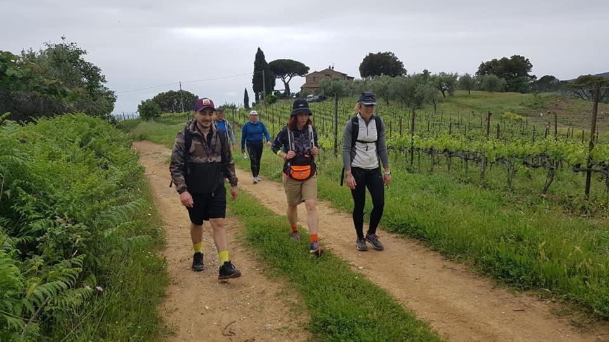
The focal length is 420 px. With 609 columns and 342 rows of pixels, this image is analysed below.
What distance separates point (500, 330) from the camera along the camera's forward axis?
3.50 meters

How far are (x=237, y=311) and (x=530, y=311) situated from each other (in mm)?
2666

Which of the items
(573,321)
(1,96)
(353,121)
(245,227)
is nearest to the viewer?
(573,321)

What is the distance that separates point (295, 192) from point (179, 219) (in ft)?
10.1

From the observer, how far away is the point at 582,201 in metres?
7.60

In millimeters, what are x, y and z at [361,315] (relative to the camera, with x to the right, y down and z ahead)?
(492, 1236, 3566)

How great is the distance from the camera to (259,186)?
10.1 meters

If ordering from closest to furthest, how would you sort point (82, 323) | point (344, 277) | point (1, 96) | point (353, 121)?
point (82, 323) < point (344, 277) < point (353, 121) < point (1, 96)

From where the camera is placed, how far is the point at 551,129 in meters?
31.7

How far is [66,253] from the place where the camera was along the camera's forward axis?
3408 millimetres

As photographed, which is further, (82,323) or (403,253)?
(403,253)

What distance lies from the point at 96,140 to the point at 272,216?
4665 millimetres

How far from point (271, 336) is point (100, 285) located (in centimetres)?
152

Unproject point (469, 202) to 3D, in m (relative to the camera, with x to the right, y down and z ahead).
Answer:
(2.99, 0.57, 7.54)

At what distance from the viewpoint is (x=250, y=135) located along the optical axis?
10062mm

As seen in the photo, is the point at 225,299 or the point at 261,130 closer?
the point at 225,299

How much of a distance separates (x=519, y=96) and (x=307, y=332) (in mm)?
60295

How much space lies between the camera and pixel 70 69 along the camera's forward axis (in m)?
26.3

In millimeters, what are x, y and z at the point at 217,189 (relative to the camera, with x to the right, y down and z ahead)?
(-955, 199, 4590)

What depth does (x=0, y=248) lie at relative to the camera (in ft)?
8.95

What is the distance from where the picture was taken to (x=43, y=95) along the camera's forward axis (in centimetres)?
568

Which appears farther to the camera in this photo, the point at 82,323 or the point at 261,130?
the point at 261,130

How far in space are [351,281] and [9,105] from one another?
65.0ft
